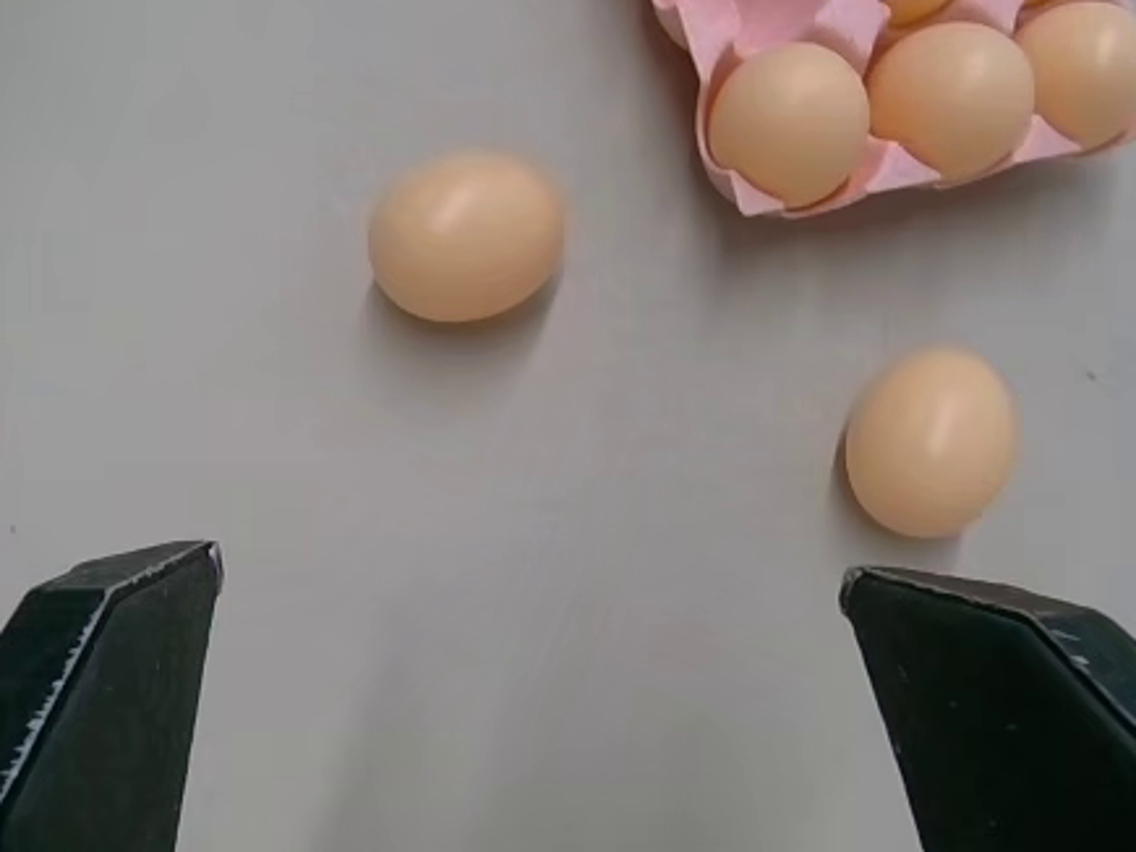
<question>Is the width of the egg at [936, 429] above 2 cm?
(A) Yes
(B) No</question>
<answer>A</answer>
